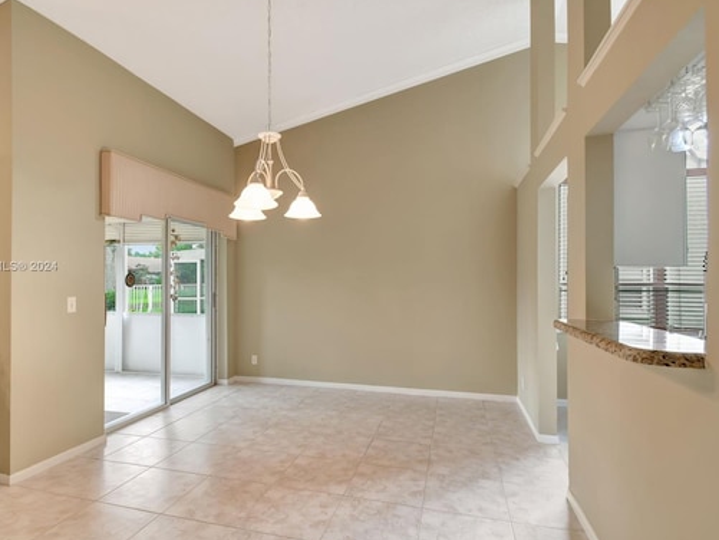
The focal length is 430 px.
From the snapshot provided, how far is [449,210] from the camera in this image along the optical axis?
516 cm

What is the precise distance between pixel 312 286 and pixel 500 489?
3.28 m

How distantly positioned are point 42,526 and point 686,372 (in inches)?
127

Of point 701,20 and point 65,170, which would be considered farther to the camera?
point 65,170

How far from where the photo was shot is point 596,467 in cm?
233

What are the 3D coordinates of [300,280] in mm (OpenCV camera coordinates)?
(-788, 140, 5603)

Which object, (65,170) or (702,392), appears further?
(65,170)

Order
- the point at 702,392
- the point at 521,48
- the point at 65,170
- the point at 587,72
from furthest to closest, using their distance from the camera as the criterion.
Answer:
1. the point at 521,48
2. the point at 65,170
3. the point at 587,72
4. the point at 702,392

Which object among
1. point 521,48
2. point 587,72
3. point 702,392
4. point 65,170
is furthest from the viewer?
point 521,48

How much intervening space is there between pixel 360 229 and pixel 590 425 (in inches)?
138

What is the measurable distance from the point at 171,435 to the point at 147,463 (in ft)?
1.90

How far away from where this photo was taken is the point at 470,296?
5.10 m

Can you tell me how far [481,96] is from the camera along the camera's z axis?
5.06m

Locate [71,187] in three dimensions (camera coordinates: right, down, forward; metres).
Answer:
(-2.30, -0.66, 3.26)

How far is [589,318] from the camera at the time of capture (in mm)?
2328

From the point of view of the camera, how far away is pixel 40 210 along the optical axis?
3.03 metres

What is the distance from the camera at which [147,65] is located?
3.83 metres

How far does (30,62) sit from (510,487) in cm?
454

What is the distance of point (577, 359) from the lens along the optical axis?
260 cm

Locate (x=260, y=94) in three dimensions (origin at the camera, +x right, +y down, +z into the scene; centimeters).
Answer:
(-110, -194, 466)

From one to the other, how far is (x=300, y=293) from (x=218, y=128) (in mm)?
2366

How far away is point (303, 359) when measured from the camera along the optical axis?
221 inches
